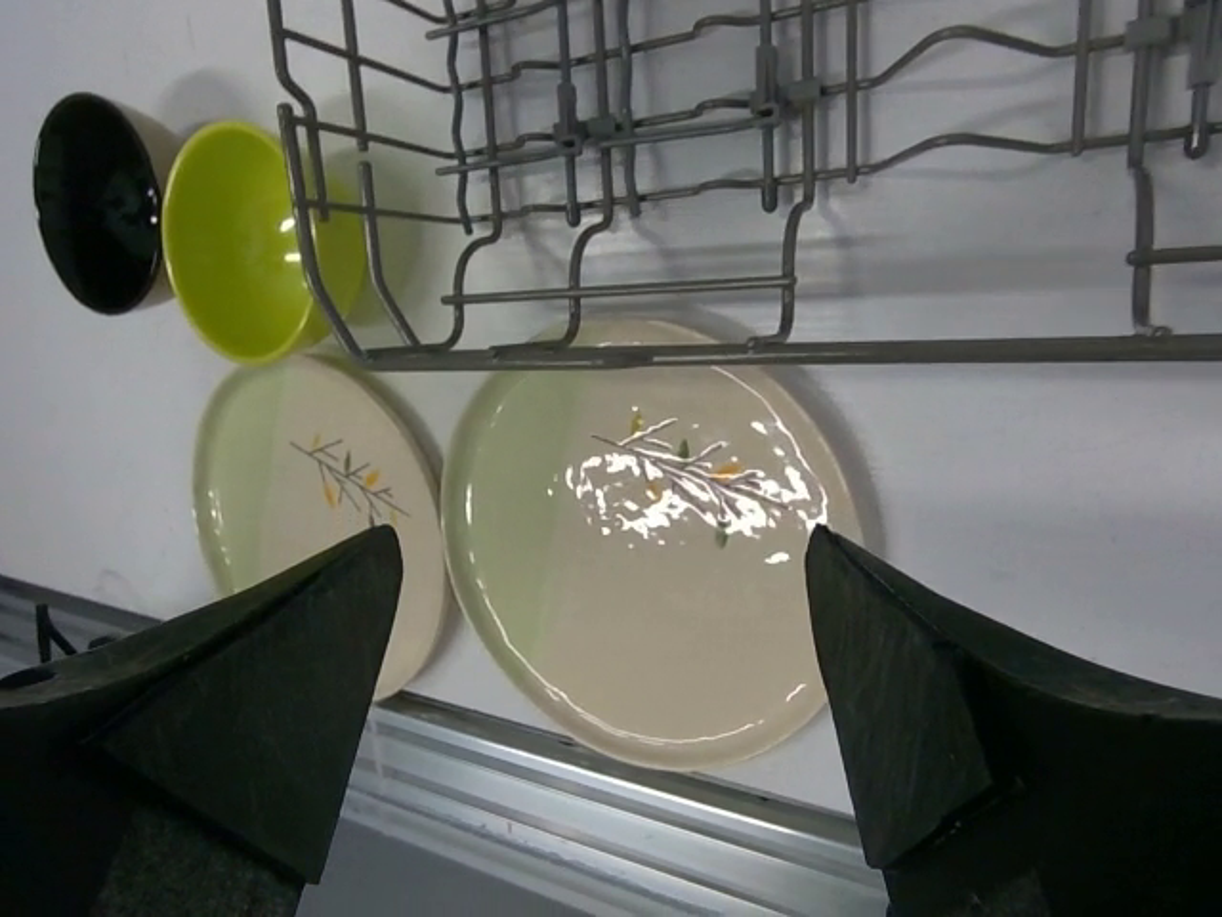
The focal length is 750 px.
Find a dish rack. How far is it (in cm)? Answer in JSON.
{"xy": [604, 138], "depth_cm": 31.1}
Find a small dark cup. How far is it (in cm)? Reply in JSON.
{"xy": [104, 157], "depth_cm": 42.2}
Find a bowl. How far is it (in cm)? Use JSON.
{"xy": [226, 220], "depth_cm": 38.5}
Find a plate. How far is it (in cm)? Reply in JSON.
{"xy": [631, 514], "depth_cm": 34.0}
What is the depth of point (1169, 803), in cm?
5.2
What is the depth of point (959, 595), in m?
0.288
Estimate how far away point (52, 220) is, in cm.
42.3
